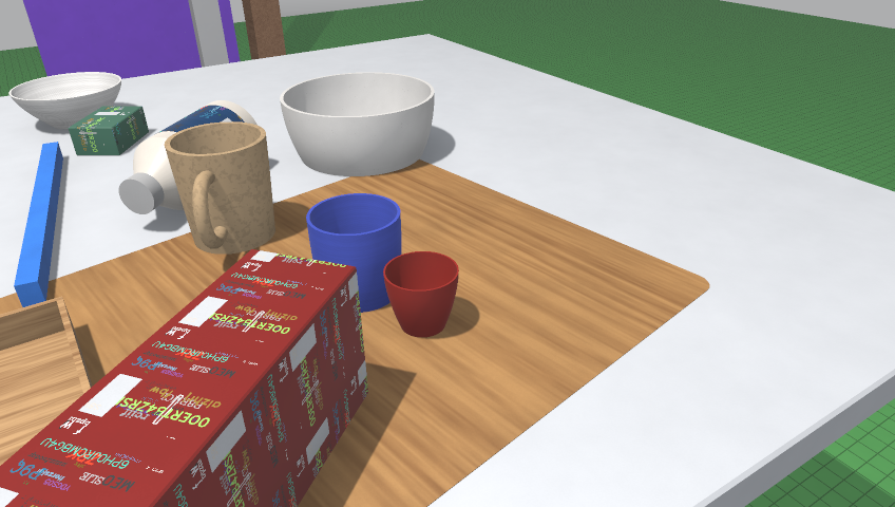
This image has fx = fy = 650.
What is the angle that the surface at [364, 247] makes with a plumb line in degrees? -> 1
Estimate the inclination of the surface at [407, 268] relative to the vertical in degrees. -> 8
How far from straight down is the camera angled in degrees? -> 60
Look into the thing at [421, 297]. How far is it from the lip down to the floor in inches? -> 1.2
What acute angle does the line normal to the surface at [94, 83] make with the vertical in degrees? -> 60
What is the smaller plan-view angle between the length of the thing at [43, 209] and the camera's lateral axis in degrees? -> 65
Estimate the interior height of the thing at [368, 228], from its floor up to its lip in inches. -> 2.0
